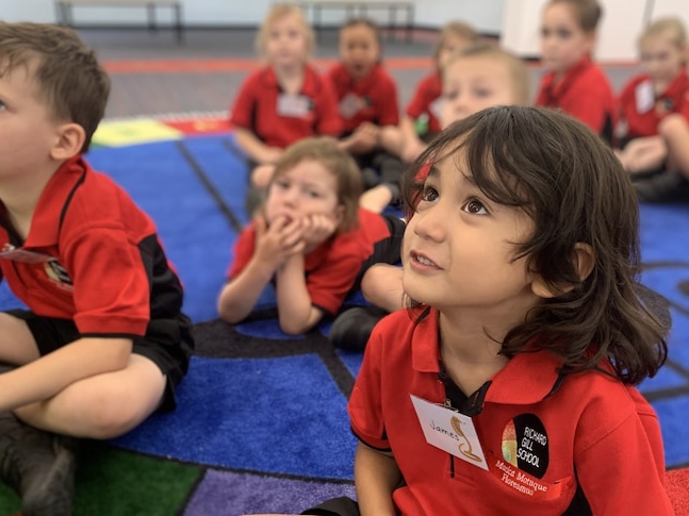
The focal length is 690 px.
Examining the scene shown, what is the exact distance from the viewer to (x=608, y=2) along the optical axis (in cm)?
561

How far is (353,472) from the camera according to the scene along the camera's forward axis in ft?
3.00

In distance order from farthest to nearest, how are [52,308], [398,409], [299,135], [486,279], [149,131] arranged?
[149,131] > [299,135] > [52,308] > [398,409] > [486,279]

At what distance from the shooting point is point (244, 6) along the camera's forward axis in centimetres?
726

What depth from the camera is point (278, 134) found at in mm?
2303

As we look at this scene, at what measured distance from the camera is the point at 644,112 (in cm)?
268

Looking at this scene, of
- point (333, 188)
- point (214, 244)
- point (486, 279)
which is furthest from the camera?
point (214, 244)

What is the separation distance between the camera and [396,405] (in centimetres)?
72

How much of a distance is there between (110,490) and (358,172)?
0.78m

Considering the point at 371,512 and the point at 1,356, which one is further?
the point at 1,356

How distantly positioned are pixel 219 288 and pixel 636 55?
5.39 metres

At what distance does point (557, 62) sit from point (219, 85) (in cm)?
242

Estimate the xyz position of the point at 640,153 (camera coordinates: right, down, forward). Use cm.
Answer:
(109, -38, 258)

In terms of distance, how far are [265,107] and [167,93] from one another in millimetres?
1807

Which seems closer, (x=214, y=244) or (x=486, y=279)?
(x=486, y=279)

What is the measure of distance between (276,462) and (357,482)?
258 mm

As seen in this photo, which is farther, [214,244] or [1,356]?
[214,244]

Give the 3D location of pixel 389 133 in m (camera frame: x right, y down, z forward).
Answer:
(0.16, -0.45, 2.49)

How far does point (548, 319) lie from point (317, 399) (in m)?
0.61

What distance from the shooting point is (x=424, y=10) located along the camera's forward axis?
7715 millimetres

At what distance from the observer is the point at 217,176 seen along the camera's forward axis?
2419 mm

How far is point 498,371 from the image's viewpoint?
65 centimetres

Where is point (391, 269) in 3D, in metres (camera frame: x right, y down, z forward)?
(0.05, 0.01, 0.81)
